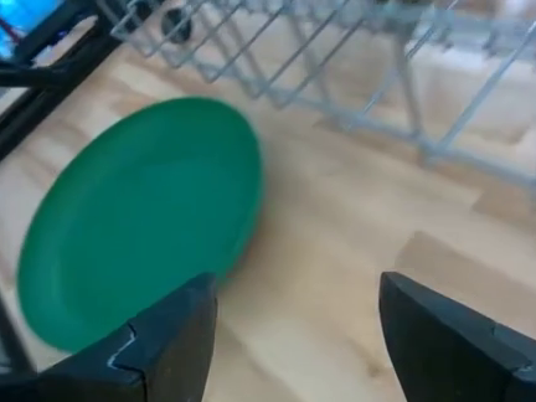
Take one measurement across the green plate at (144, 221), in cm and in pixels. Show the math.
Physical size ≈ 24.7 cm
Edges: (19, 276), (258, 153)
Apparent size = sqrt((258 - 19)^2 + (276 - 153)^2) = 269 px
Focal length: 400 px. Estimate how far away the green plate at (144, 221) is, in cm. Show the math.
Depth = focal length * physical size / apparent size = 400 * 24.7 / 269 = 36.7 cm
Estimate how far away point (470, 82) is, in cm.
31.3
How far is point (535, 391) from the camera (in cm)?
5.3
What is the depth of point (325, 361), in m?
0.253
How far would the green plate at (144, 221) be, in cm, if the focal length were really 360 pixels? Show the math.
Depth = focal length * physical size / apparent size = 360 * 24.7 / 269 = 33.1 cm
